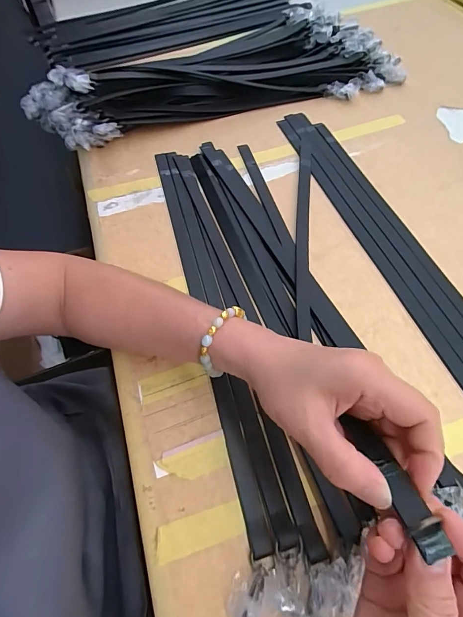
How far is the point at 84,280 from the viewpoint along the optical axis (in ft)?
1.09

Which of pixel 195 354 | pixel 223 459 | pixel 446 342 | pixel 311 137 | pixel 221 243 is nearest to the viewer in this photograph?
pixel 195 354

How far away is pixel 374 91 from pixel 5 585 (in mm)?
713

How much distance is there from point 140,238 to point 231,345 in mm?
242

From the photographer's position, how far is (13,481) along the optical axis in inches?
9.35

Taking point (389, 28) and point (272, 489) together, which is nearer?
point (272, 489)

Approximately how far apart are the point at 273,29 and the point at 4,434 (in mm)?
807

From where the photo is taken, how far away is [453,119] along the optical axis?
50.9 centimetres

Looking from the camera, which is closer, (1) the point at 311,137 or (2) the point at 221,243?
(2) the point at 221,243

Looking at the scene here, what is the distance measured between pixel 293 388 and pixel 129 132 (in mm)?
478

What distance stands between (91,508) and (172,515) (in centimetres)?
7.8

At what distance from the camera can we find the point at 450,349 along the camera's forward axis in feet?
1.20

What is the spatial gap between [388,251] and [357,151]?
0.18 metres

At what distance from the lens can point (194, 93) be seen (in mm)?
536

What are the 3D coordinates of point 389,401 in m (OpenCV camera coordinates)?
(0.091, 0.051, 0.210)

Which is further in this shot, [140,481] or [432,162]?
[432,162]

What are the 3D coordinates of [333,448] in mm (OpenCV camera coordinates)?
(58, 77, 210)

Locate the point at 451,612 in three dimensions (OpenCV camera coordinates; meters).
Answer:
(0.107, 0.145, 0.187)

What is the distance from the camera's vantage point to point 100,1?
2.753 ft

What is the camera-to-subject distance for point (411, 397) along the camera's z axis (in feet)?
0.68

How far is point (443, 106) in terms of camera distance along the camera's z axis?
530 millimetres

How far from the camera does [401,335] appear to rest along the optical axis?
14.73 inches

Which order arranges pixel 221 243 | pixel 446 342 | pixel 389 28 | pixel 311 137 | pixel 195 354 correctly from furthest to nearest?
pixel 389 28 → pixel 311 137 → pixel 221 243 → pixel 446 342 → pixel 195 354
